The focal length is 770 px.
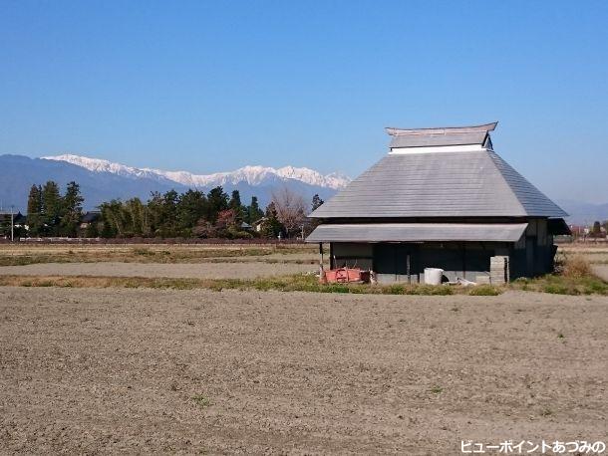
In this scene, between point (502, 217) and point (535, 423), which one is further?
point (502, 217)

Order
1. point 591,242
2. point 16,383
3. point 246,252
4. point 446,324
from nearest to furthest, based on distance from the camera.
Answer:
point 16,383 → point 446,324 → point 246,252 → point 591,242

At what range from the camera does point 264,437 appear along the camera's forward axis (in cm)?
739

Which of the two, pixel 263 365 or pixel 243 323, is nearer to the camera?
pixel 263 365

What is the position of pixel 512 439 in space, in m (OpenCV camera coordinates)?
(1.96, 1.99, 7.19)

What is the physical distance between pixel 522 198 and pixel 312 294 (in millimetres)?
9391

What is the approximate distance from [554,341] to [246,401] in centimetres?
679

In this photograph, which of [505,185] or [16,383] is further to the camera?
[505,185]

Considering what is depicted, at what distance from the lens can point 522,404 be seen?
27.9ft

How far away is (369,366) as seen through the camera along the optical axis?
1101 cm

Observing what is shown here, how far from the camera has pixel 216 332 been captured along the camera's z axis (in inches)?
590

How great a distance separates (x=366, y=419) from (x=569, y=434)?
200cm

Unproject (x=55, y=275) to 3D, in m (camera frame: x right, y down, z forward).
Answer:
(-10.61, 2.02, 32.66)

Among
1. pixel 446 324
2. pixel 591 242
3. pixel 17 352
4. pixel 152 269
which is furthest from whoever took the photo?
pixel 591 242

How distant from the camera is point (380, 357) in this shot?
38.6 feet

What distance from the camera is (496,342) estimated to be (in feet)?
43.5

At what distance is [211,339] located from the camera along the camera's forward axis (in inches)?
553

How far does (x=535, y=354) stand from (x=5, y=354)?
843cm

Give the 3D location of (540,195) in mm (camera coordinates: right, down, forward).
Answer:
(9580, -1311, 30984)

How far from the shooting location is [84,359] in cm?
1177

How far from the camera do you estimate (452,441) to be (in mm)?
7156

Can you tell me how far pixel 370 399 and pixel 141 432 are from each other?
2.71 metres

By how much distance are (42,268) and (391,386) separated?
33.0 m
